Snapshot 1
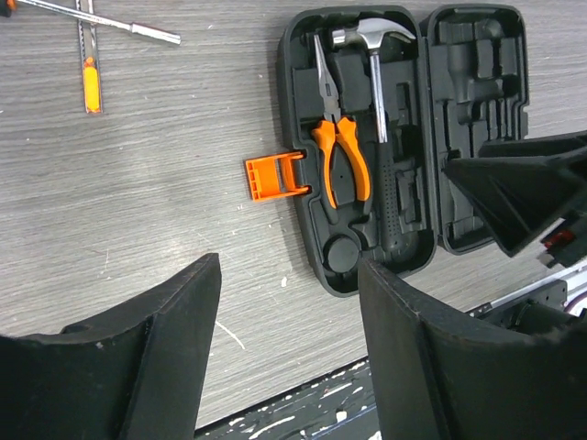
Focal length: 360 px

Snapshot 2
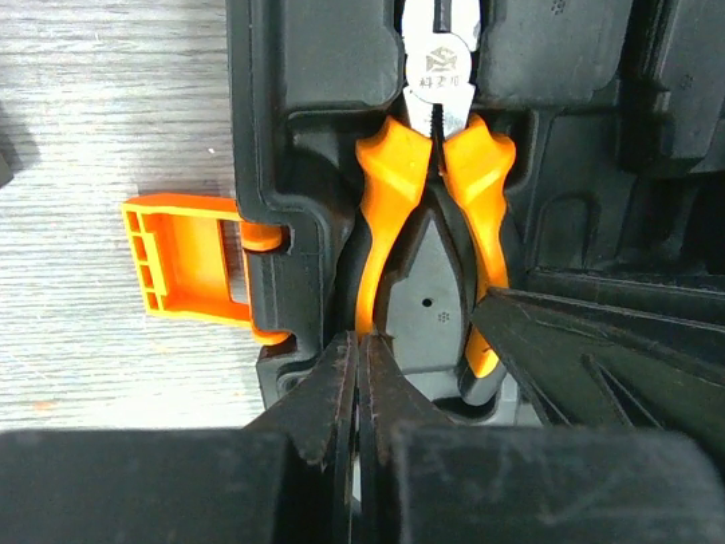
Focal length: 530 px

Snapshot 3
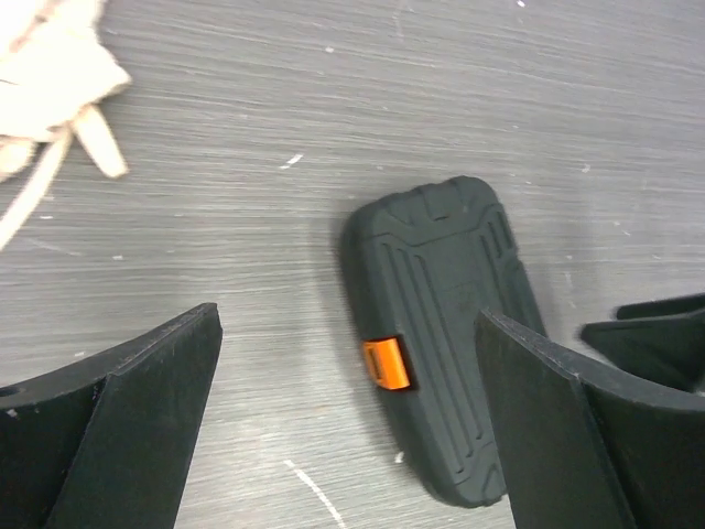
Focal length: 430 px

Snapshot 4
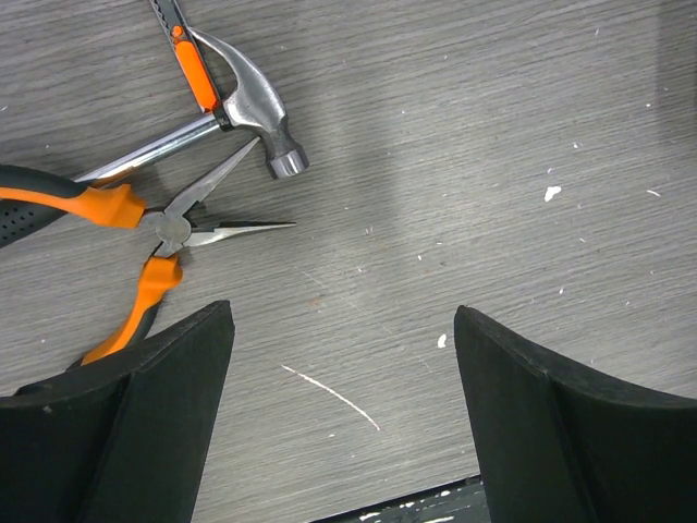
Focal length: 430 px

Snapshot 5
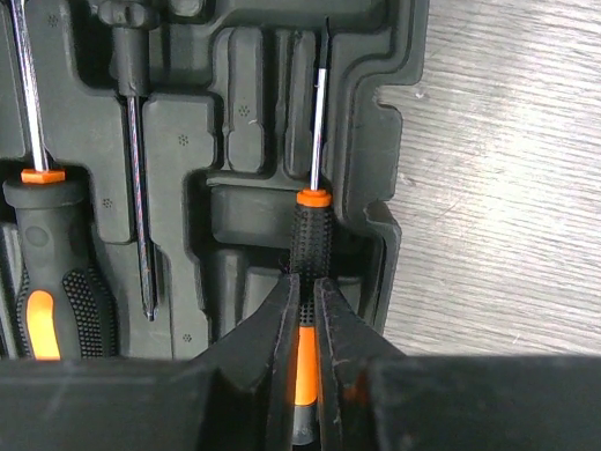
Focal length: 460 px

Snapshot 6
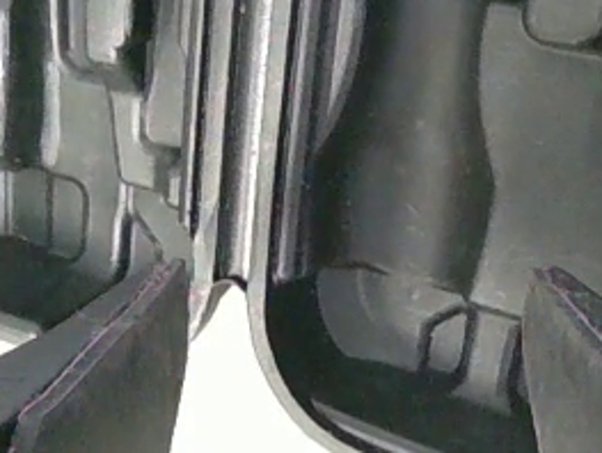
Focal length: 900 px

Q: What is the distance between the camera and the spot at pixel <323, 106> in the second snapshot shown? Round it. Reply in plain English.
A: The distance from the camera to the spot at pixel <323, 106> in the second snapshot shown is 12 cm.
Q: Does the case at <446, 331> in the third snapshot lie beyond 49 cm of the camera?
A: no
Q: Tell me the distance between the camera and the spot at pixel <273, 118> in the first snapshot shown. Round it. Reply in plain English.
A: Measured from the camera, the spot at pixel <273, 118> in the first snapshot shown is 32 cm away.
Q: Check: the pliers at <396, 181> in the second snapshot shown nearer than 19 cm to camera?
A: yes
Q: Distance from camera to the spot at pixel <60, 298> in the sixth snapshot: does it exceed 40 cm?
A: no
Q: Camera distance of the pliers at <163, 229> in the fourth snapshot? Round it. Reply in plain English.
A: Measured from the camera, the pliers at <163, 229> in the fourth snapshot is 20 cm away.
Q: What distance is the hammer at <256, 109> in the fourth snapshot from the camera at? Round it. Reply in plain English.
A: The camera sees the hammer at <256, 109> in the fourth snapshot at a depth of 19 cm.
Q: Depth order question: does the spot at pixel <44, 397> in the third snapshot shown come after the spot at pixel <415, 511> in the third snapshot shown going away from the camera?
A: no
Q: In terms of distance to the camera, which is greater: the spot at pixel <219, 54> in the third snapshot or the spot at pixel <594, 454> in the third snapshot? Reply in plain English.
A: Between the spot at pixel <219, 54> in the third snapshot and the spot at pixel <594, 454> in the third snapshot, the greater distance from the camera belongs to the spot at pixel <219, 54> in the third snapshot.
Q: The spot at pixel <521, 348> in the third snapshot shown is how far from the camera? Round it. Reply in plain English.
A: The camera sees the spot at pixel <521, 348> in the third snapshot shown at a depth of 11 cm.
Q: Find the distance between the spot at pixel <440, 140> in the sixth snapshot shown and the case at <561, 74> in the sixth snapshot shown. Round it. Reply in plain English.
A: The straight-line distance between the spot at pixel <440, 140> in the sixth snapshot shown and the case at <561, 74> in the sixth snapshot shown is 3 cm.
